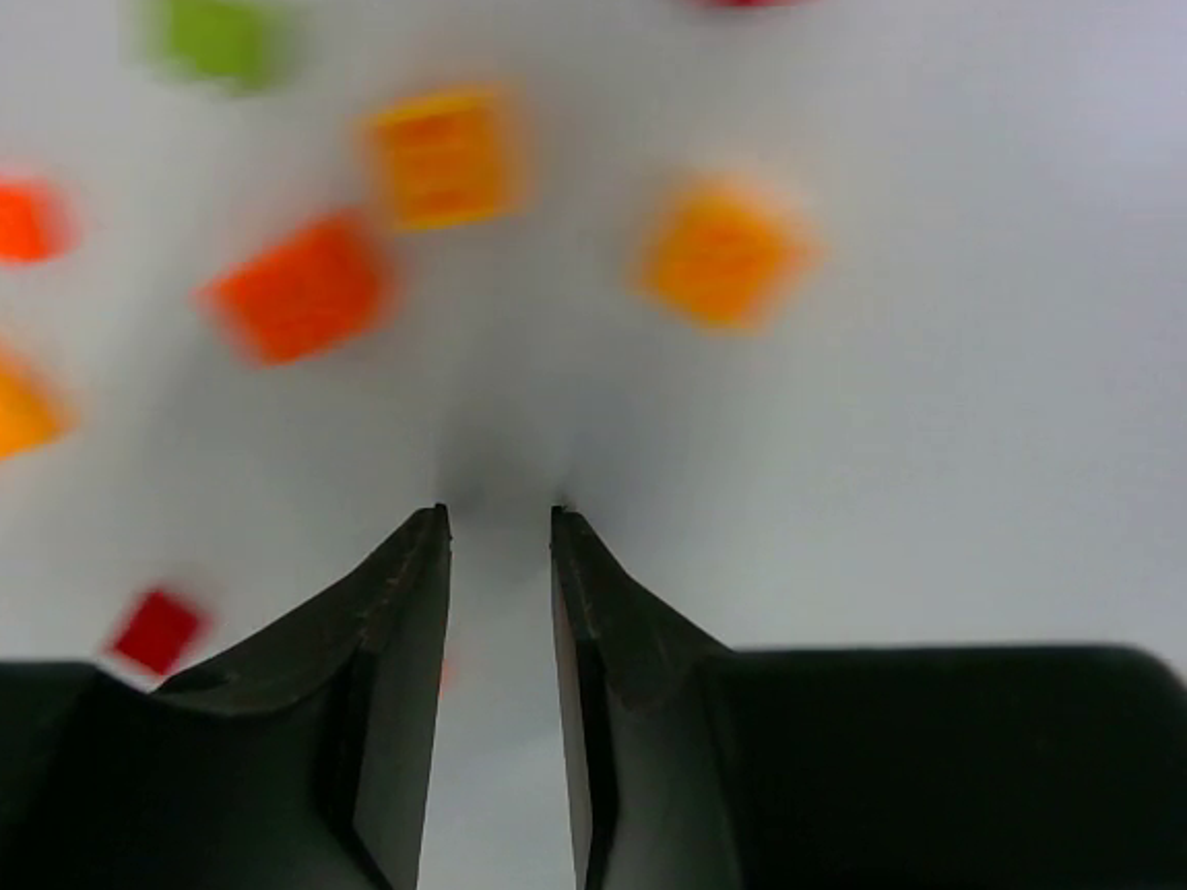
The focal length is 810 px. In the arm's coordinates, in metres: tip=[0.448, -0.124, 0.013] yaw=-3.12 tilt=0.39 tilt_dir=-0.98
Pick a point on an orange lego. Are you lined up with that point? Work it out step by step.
Orange lego: pixel (312, 292)
Spot straight below the gripper: (499, 523)
Gap right in the picture ≈ -0.024 m
Gap up in the picture ≈ 0.049 m
Picture right, in the arm's axes = (cos(yaw), sin(yaw)) = (cos(-3.12), sin(-3.12)) = (-1.000, -0.022)
Picture up, in the arm's axes = (-sin(yaw), cos(yaw)) = (0.022, -1.000)
Move = gap right × picture right + gap up × picture up = -0.024 × (-1.000, -0.022) + 0.049 × (0.022, -1.000) = (0.025, -0.048) m
Target = tip + move = (0.448, -0.124) + (0.025, -0.048) = (0.473, -0.172) m
Length of the move = √(0.025² + (-0.048)²) = 0.054 m
Lined up (within 0.02 m)? 0.054 ≥ 0.02, so no
